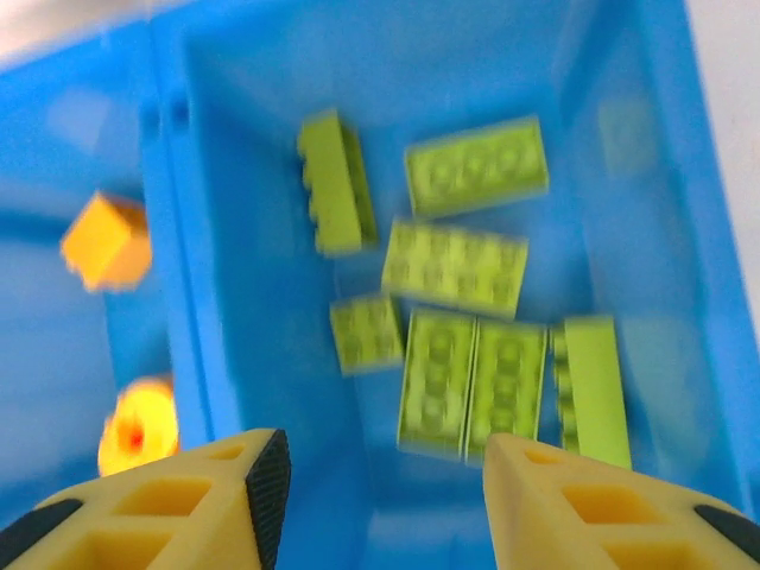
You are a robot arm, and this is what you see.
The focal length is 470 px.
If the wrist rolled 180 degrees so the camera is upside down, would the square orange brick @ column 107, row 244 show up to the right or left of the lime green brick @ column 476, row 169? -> right
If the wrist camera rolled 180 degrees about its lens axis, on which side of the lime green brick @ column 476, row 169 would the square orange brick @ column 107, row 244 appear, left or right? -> right
